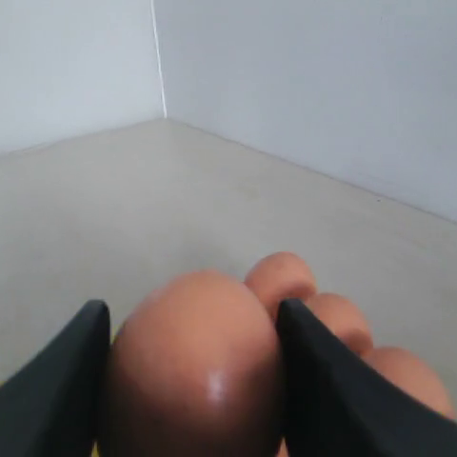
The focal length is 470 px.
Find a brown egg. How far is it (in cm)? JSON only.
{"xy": [194, 380], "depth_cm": 9.8}
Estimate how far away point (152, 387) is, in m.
0.099
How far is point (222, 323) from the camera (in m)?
0.106
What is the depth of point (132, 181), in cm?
62.3
